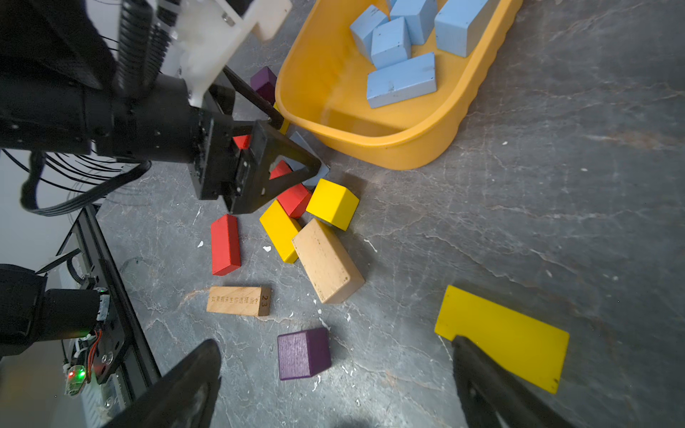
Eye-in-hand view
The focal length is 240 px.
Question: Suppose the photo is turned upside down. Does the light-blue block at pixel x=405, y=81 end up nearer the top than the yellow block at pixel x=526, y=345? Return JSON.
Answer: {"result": "no"}

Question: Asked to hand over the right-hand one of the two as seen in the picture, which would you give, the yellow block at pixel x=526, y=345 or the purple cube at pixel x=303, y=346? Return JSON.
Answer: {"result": "the yellow block"}

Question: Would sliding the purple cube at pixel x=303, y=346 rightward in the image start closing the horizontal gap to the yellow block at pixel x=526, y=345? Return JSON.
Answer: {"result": "yes"}

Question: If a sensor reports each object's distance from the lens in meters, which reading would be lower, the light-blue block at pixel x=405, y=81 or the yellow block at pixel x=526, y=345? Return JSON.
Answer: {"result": "the yellow block"}

